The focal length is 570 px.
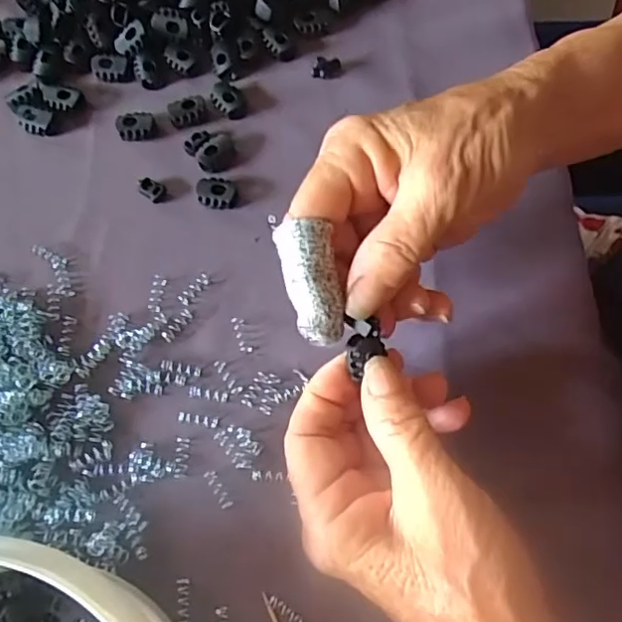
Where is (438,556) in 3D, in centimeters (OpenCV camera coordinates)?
(4.1, 8.0, 18.4)

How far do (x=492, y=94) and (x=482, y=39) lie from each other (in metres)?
0.15

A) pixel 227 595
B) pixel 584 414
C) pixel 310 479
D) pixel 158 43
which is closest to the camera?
pixel 310 479

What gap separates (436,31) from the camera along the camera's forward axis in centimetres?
34.5

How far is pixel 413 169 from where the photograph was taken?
0.21 metres

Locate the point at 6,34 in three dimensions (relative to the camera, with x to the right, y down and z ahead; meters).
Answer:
(-0.181, -0.164, 0.338)

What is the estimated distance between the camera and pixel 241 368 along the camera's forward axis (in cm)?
27.5

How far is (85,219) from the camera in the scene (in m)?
0.31

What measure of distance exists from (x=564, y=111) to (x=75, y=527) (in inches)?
10.71

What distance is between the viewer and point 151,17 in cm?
33.1

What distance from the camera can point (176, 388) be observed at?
272mm

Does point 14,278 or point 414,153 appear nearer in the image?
point 414,153

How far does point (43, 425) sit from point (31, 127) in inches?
6.72

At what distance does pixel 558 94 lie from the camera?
0.23 meters

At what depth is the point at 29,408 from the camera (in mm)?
261

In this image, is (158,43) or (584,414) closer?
(584,414)

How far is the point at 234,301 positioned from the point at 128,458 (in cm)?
9.0

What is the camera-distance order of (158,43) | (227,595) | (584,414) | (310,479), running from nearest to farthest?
1. (310,479)
2. (227,595)
3. (584,414)
4. (158,43)

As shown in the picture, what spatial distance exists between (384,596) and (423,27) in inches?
12.33

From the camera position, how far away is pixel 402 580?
187 mm

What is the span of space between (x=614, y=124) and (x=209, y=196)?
0.20m

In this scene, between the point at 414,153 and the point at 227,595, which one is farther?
the point at 227,595

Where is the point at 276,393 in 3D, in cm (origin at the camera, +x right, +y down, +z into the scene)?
(-1.6, 3.9, 27.0)
